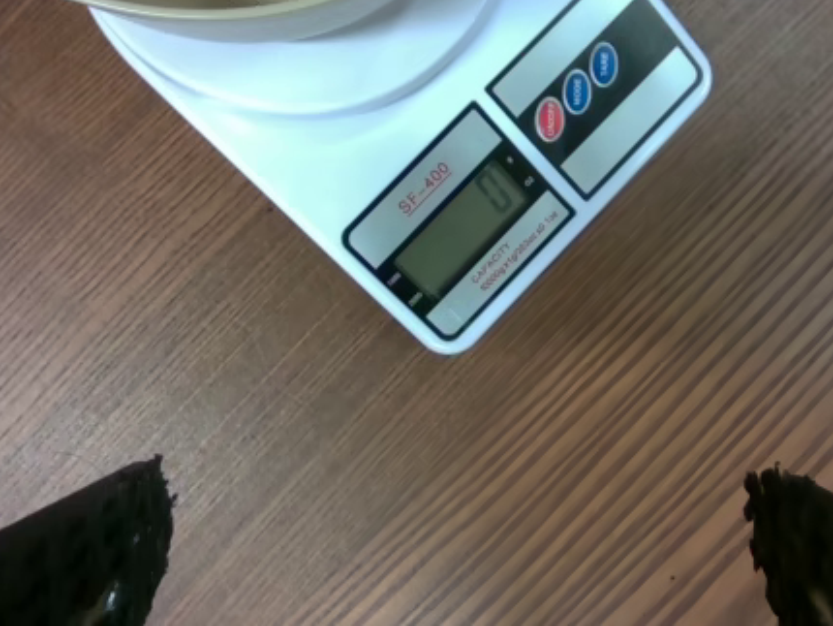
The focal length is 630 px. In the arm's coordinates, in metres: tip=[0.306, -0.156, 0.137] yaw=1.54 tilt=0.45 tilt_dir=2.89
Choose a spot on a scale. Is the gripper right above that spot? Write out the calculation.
Scale: at (442, 130)
Going straight down, the gripper lands at: (433, 357)
Error right in the picture ≈ 0.001 m
Error up in the picture ≈ 0.082 m
Picture right, in the arm's axes = (cos(yaw), sin(yaw)) = (cos(1.54), sin(1.54)) = (0.031, 1.000)
Picture up, in the arm's axes = (-sin(yaw), cos(yaw)) = (-1.000, 0.031)
Move = error right * picture right + error up * picture up = 0.001 * (0.031, 1.000) + 0.082 * (-1.000, 0.031) = (-0.082, 0.004) m
Target = tip + move = (0.306, -0.156) + (-0.082, 0.004) = (0.224, -0.152) m
Distance to move = sqrt((-0.082)^2 + 0.004^2) = 0.082 m
Lined up (within 0.02 m)? 0.082 >= 0.02, so no
